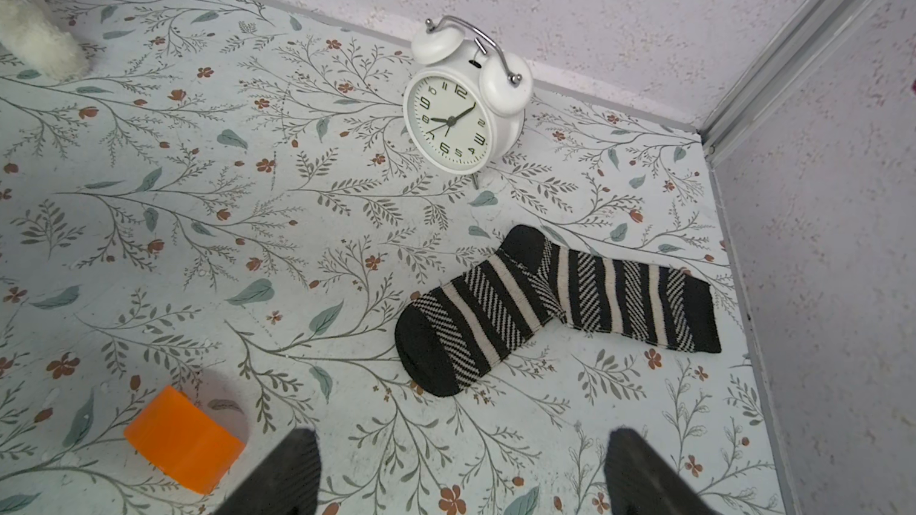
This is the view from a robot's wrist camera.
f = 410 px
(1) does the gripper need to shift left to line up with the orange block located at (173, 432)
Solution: Yep.
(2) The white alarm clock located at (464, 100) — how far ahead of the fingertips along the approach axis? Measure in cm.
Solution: 31.1
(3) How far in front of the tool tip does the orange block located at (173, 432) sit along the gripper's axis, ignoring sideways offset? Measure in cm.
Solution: 9.9
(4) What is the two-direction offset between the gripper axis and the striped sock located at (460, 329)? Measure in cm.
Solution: left 0.3, then down 13.7
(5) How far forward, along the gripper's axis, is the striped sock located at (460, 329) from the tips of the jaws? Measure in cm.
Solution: 20.2
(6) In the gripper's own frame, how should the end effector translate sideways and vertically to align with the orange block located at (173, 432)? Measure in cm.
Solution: left 17.2, then down 12.3
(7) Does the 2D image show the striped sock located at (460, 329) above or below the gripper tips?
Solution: Above.
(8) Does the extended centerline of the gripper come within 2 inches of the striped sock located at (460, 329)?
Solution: Nope.
